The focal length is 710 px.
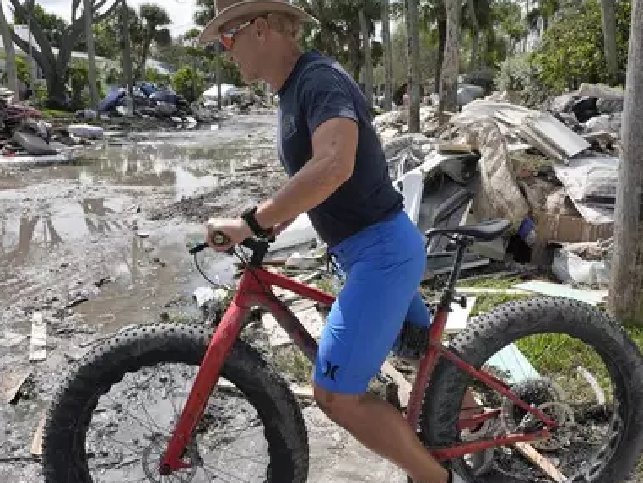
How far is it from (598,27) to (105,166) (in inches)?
613

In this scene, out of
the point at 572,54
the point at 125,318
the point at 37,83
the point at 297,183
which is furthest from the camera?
the point at 37,83

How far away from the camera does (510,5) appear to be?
173 ft

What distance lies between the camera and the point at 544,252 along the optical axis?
7260 millimetres

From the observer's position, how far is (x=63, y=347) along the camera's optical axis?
5555 millimetres

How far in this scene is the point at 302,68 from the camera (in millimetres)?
2469

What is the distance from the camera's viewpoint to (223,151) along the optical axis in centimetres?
2237

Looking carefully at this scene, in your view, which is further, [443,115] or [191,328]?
[443,115]

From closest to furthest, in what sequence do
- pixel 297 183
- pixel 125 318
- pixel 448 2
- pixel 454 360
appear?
pixel 297 183 < pixel 454 360 < pixel 125 318 < pixel 448 2

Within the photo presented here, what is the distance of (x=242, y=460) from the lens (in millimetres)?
3802

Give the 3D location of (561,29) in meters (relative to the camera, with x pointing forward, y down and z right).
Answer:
(23.14, -6.78, 7.67)

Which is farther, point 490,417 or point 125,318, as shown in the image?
point 125,318

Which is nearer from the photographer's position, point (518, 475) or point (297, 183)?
point (297, 183)

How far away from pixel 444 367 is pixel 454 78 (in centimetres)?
1493

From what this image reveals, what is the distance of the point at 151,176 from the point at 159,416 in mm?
12834

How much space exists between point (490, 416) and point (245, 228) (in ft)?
4.62

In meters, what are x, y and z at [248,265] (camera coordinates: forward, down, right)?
(2.66, 0.09, -0.27)

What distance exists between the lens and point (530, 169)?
7.95m

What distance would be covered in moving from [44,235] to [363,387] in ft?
27.0

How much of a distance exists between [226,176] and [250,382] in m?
13.3

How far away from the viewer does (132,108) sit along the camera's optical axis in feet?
125

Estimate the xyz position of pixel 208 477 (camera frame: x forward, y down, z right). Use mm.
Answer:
(3452, 1153, -554)

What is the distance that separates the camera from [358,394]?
251 cm
